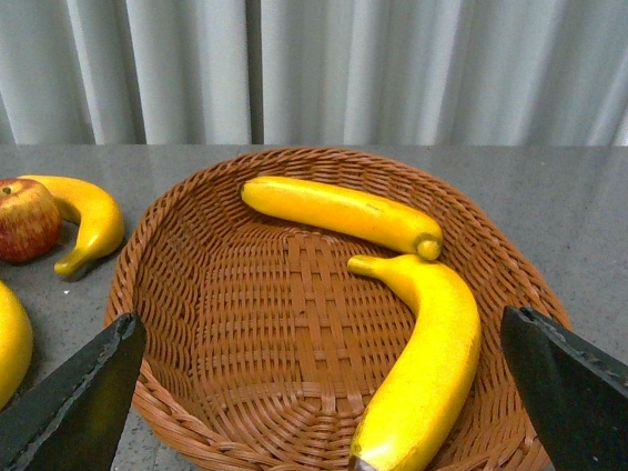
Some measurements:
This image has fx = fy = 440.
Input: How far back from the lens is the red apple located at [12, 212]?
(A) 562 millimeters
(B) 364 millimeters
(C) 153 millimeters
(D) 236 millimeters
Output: (B) 364 millimeters
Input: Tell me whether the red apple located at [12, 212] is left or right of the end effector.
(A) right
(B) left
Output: (B) left
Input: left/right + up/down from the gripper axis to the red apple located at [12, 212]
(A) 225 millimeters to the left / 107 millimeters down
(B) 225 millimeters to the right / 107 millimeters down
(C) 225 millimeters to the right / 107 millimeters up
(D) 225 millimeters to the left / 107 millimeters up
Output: (A) 225 millimeters to the left / 107 millimeters down
